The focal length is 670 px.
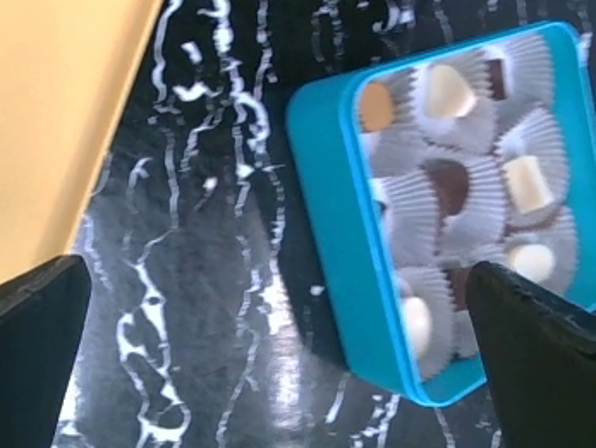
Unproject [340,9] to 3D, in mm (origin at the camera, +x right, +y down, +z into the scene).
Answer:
(25, -125, 383)

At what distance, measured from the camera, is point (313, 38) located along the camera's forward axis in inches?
14.74

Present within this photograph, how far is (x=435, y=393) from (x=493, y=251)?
0.102m

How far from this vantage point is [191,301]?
13.64 inches

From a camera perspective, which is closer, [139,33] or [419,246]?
[139,33]

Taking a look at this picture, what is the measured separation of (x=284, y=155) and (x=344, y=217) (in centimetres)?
5.0

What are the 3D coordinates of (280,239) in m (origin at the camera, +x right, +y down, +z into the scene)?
(-0.010, 0.008, 0.372)

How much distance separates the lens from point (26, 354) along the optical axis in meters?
0.114

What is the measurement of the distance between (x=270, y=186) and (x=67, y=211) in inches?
4.39

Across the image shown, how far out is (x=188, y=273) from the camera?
1.131 feet

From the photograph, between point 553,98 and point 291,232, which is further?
point 553,98

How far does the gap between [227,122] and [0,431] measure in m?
0.260

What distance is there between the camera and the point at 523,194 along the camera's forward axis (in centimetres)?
43.5

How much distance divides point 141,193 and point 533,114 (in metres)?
0.259

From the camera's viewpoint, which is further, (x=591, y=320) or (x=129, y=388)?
(x=129, y=388)

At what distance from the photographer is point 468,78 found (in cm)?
40.2

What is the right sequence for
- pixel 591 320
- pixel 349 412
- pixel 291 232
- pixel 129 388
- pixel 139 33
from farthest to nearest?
pixel 349 412 > pixel 291 232 > pixel 129 388 > pixel 139 33 > pixel 591 320

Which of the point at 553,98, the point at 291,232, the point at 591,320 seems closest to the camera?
the point at 591,320

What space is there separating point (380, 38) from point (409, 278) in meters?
0.145

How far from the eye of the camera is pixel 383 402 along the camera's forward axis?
42.0cm

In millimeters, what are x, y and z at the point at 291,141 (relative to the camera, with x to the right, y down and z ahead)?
(-4, -46, 370)

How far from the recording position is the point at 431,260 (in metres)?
0.392

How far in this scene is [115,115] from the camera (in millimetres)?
305
